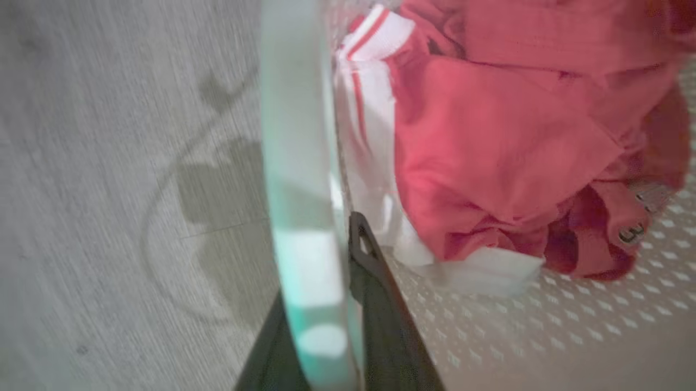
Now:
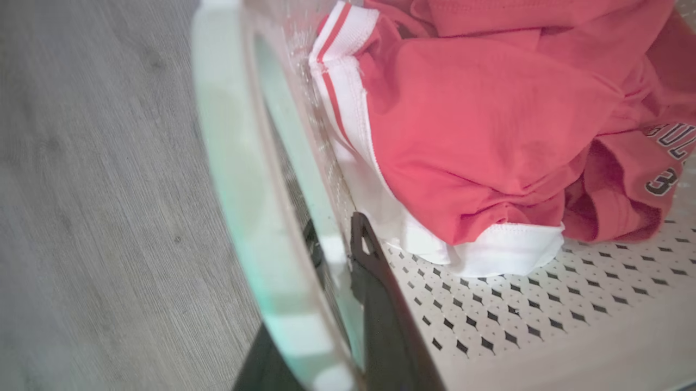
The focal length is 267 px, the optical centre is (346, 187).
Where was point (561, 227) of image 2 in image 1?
moved
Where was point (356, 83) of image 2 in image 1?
moved
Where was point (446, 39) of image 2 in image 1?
moved
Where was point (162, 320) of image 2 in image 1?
out of view
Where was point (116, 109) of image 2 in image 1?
out of view
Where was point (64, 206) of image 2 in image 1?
out of view
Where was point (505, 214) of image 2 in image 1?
moved
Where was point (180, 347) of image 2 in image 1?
out of view
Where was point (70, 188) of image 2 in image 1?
out of view
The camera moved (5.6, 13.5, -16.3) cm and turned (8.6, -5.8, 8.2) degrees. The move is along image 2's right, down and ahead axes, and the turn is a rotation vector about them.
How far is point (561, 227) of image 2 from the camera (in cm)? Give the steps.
Match in image 1: it moved, so can't triangulate
Depth by eye ≈ 17.1 cm
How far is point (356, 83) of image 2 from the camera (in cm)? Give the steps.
Match in image 1: it moved, so can't triangulate
Depth by eye ≈ 12.9 cm
